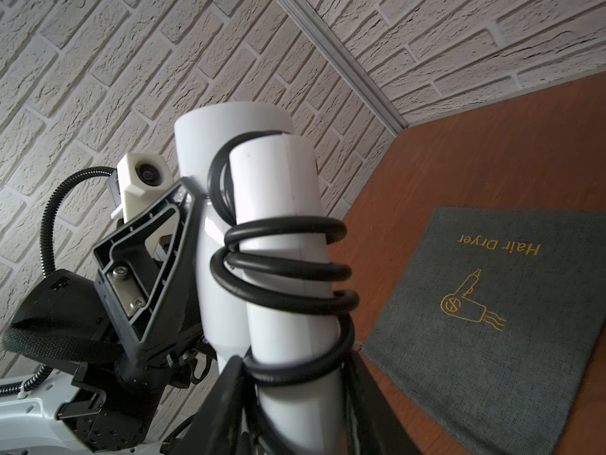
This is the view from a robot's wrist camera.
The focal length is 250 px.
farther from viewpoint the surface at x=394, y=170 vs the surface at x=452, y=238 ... the surface at x=394, y=170
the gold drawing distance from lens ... 30 cm
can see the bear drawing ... false
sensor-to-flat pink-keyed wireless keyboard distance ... flat pink-keyed wireless keyboard not visible
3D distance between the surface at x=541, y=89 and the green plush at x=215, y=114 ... not found
